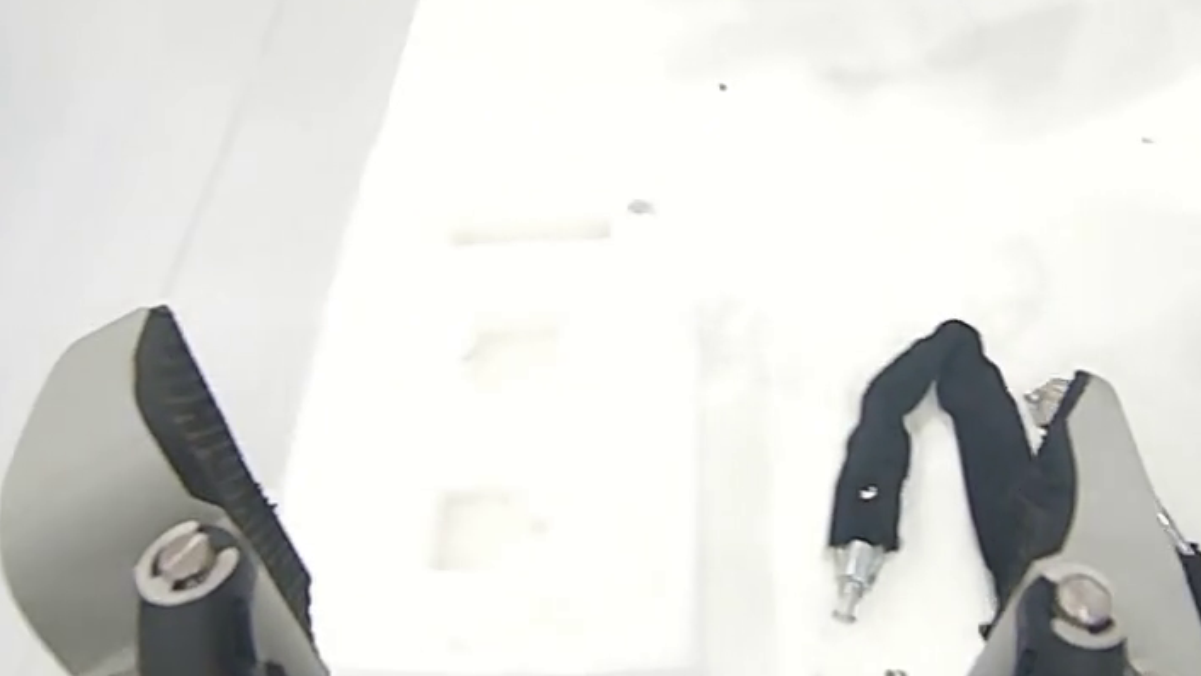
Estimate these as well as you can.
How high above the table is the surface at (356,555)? roughly 3.1cm
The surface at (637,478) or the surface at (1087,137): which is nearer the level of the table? the surface at (1087,137)
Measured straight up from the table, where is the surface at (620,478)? roughly 3.3cm
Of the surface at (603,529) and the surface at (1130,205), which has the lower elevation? the surface at (1130,205)
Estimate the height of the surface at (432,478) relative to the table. roughly 2.9cm
